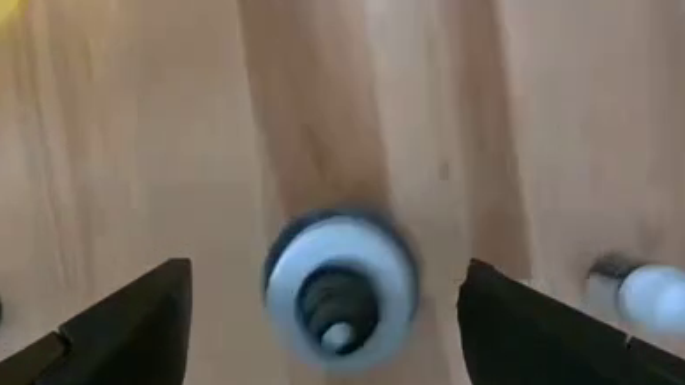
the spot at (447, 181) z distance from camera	7.9 inches.
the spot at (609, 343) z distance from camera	3.1 inches.
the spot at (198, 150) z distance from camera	7.9 inches.
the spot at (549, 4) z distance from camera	7.9 inches.
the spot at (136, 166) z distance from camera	7.9 inches.
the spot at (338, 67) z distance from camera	7.9 inches.
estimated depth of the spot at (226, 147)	7.9 inches.
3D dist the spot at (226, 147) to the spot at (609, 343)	5.9 inches.
